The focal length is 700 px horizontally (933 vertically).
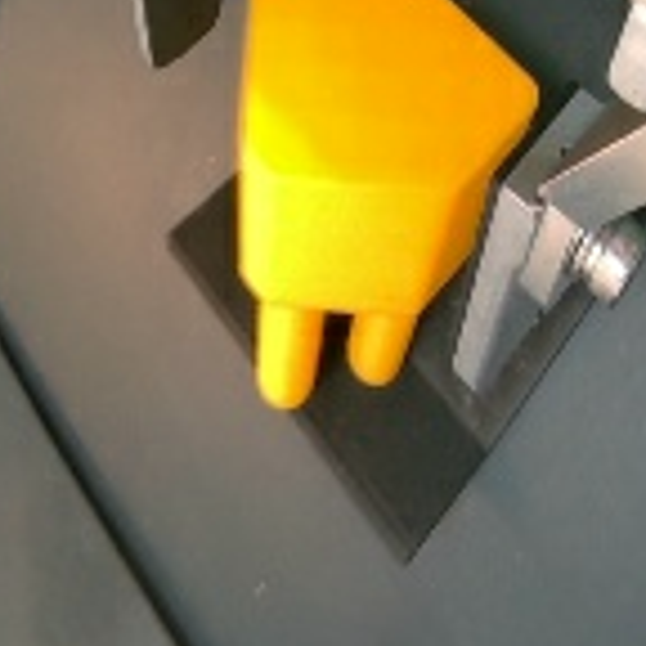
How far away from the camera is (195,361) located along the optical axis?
29.8 cm

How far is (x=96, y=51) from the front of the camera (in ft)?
1.01

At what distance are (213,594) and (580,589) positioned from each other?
0.15 meters

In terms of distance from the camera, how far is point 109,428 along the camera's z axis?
0.33 m

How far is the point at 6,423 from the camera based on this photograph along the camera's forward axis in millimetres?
335

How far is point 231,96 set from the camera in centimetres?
27.6

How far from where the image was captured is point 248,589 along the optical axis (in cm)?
29.6

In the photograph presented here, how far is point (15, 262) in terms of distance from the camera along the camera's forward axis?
13.66 inches

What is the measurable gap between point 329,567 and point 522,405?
0.09 metres

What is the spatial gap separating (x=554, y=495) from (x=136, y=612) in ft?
0.60

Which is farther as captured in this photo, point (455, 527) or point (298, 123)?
point (455, 527)

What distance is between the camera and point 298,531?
0.28 meters

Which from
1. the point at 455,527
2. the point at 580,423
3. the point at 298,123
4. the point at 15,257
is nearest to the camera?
the point at 298,123

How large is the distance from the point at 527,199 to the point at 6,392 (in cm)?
29.8

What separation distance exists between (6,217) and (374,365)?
22.0 cm

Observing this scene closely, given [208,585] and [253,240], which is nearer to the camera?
[253,240]

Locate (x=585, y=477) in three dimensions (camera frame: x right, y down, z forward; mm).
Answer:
(83, 37, 228)

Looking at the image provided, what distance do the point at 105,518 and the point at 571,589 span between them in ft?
0.69

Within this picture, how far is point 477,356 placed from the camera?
0.466 feet

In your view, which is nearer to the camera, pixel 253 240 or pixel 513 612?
pixel 253 240

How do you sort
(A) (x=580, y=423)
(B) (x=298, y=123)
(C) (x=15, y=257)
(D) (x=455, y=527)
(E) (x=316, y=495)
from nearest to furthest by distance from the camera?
(B) (x=298, y=123)
(A) (x=580, y=423)
(D) (x=455, y=527)
(E) (x=316, y=495)
(C) (x=15, y=257)

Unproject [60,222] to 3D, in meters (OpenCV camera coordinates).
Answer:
(-0.126, -0.036, 0.328)

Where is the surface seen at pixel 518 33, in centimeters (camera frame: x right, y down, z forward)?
(6.2, -6.9, 22.5)
